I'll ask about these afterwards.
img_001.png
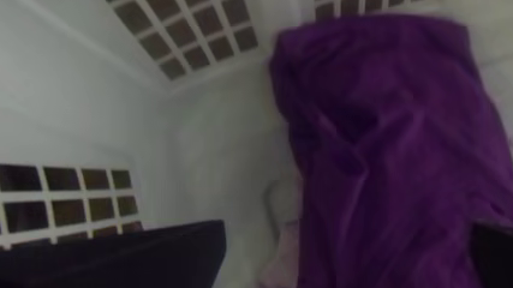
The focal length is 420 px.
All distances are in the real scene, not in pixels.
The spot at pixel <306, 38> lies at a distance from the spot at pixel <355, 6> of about 4.3cm.
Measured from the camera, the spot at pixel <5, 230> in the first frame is 16.8cm away.
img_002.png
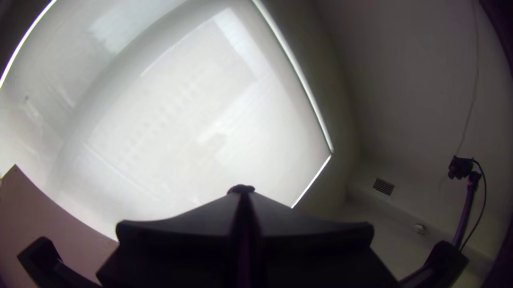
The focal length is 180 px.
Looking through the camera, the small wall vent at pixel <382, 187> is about 140.3cm away.
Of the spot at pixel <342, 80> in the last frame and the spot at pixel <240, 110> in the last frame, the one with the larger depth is the spot at pixel <342, 80> in the last frame.
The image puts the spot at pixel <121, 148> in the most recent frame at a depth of 61.6cm.
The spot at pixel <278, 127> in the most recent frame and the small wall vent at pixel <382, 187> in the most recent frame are 133.5cm apart.
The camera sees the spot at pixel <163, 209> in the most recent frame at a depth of 78.8cm.
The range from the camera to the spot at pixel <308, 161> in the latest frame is 123.8cm.
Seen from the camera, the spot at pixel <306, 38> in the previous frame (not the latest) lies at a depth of 28.3cm.
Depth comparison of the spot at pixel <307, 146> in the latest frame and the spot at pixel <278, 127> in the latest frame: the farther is the spot at pixel <307, 146> in the latest frame.
